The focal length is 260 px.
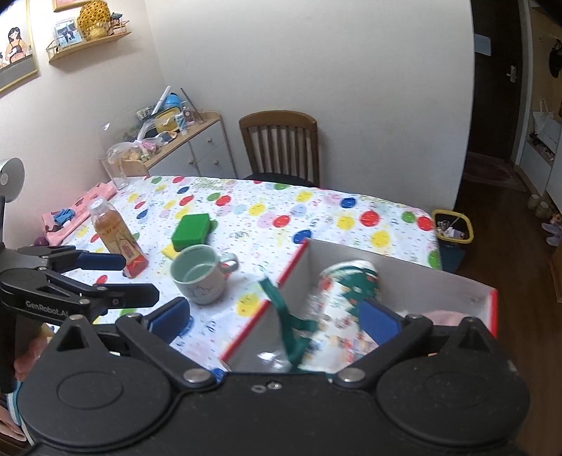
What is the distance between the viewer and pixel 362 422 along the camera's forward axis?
4.1 cm

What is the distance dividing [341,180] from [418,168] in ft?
1.393

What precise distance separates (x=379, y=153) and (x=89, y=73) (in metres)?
1.491

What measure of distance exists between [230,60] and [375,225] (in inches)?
44.30

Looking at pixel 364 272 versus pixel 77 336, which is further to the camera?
pixel 364 272

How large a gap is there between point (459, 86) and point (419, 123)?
277mm

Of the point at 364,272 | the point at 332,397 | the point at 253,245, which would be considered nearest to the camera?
the point at 332,397

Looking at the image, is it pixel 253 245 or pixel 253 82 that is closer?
pixel 253 245

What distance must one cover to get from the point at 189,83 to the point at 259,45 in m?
0.483

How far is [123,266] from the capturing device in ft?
0.858

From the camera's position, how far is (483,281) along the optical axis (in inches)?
43.75

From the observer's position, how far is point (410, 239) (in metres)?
0.474

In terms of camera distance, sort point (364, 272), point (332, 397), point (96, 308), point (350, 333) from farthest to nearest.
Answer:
point (364, 272)
point (350, 333)
point (96, 308)
point (332, 397)

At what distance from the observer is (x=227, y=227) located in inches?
23.54

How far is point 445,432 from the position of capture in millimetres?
32

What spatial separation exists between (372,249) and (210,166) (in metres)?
1.089

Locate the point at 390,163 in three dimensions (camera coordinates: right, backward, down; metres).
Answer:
(0.564, -1.171, -0.377)

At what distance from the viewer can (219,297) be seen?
449mm

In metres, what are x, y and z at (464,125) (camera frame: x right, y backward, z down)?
(0.854, -0.873, -0.517)

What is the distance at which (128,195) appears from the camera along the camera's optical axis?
83.6 centimetres

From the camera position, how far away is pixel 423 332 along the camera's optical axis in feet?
0.242

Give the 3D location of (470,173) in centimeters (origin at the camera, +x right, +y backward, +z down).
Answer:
(179.4, -186.8, -61.3)

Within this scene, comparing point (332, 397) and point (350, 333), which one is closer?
point (332, 397)
